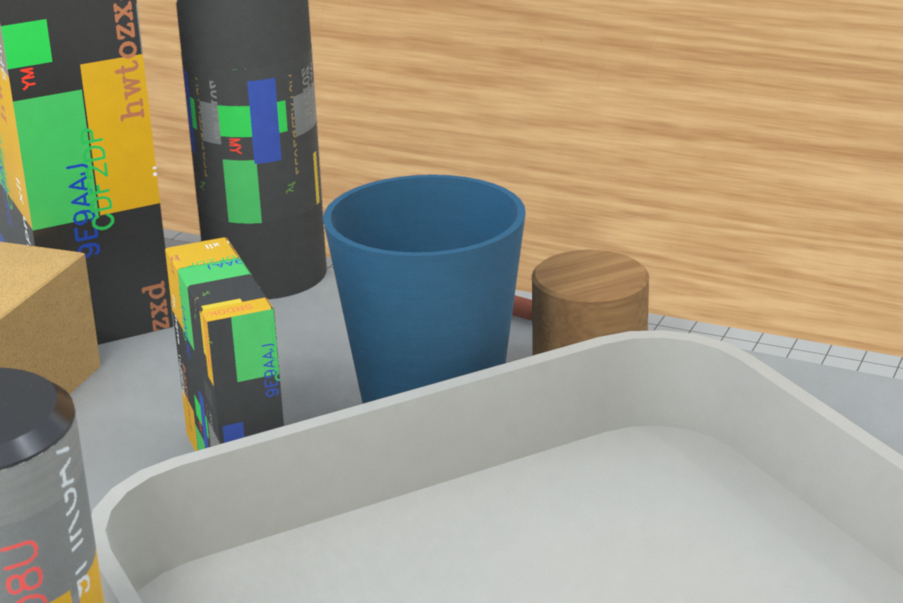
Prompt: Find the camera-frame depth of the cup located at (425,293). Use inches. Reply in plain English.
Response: Measured from the camera, the cup located at (425,293) is 24.6 inches away.

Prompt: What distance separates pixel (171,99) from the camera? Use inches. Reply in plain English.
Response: The scene depth at pixel (171,99) is 50.5 inches.

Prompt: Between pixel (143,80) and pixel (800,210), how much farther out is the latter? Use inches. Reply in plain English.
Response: The distance from the camera to pixel (800,210) exceeds that to pixel (143,80) by 15.2 inches.

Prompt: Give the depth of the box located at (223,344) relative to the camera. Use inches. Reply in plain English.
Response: From where the picture was taken, the box located at (223,344) is about 23.3 inches away.

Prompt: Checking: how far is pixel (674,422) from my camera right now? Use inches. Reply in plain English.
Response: From where the picture was taken, pixel (674,422) is about 26.3 inches away.

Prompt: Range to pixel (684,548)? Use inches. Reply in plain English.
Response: In camera coordinates, pixel (684,548) has a depth of 23.4 inches.

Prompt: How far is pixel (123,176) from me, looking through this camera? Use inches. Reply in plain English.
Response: The range from the camera to pixel (123,176) is 28.6 inches.

